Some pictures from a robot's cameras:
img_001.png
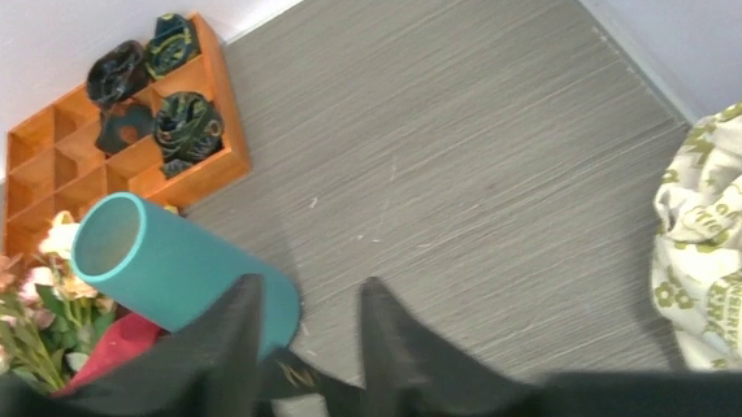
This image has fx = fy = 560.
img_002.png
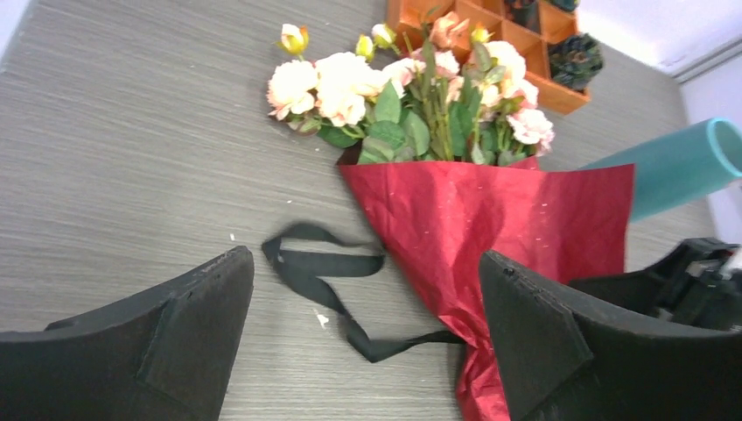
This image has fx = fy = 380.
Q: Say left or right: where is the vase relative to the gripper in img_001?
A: left
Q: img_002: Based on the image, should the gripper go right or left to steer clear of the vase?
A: left
